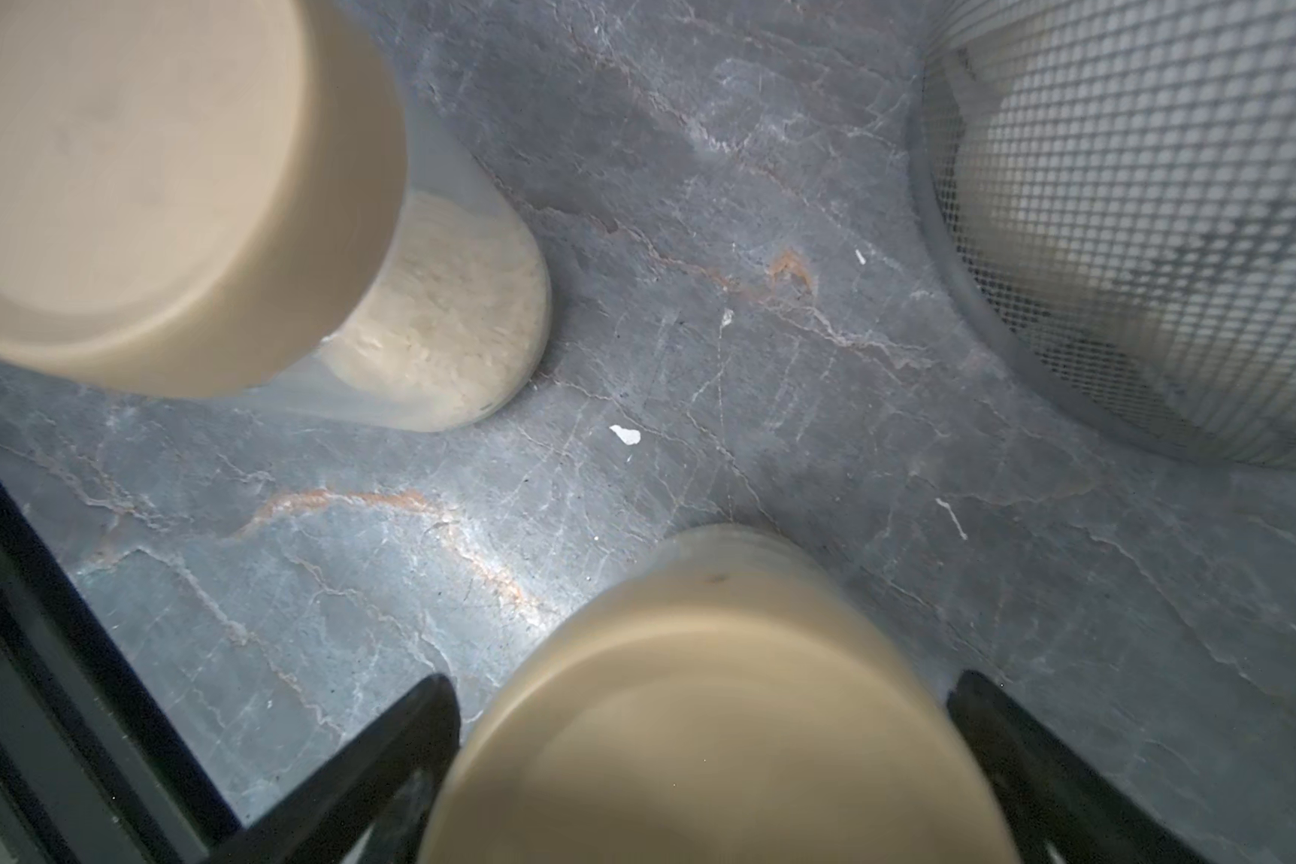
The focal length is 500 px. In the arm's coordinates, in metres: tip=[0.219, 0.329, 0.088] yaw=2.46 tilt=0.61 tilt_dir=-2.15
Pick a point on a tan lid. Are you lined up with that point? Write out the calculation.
Tan lid: at (204, 155)
Where the gripper would land if it went straight down: (706, 699)
Gap right in the image ≈ -0.080 m
Gap up in the image ≈ 0.086 m
Image right, in the arm's axes = (cos(yaw), sin(yaw)) = (cos(2.46), sin(2.46)) = (-0.777, 0.630)
Image up, in the arm's axes = (-sin(yaw), cos(yaw)) = (-0.630, -0.777)
Move = gap right * image right + gap up * image up = -0.080 * (-0.777, 0.630) + 0.086 * (-0.630, -0.777) = (0.008, -0.117) m
Goal = tip + move = (0.219, 0.329) + (0.008, -0.117) = (0.227, 0.212) m
Distance to move = sqrt(0.008^2 + (-0.117)^2) = 0.117 m
Lined up (within 0.02 m)? 0.117 >= 0.02, so no
